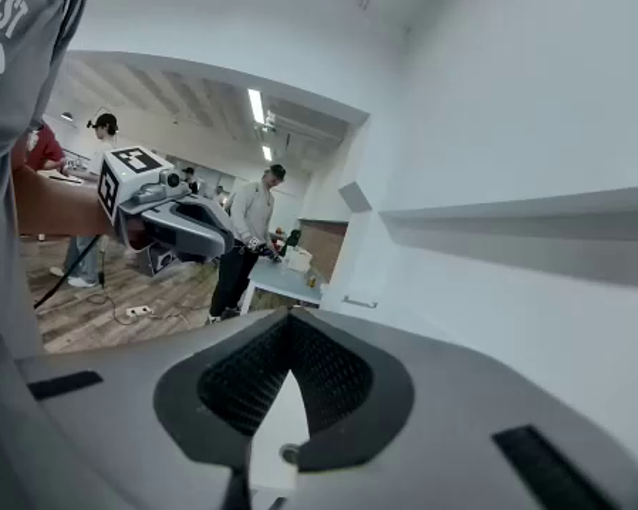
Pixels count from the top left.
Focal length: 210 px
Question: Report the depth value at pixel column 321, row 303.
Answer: around 1.69 metres

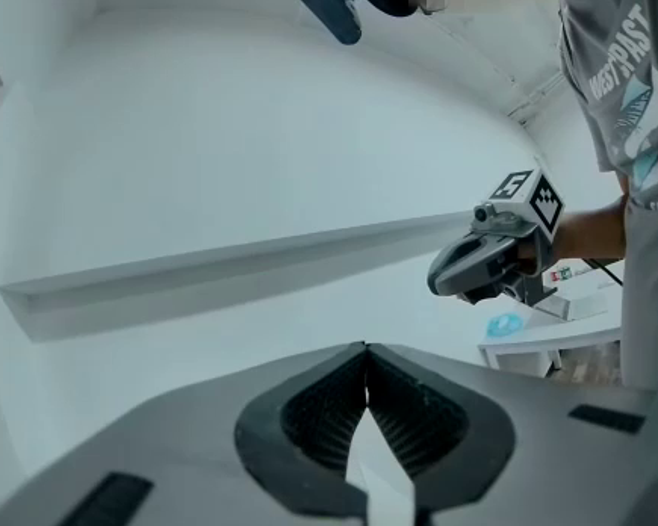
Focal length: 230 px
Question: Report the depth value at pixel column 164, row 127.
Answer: around 0.61 metres

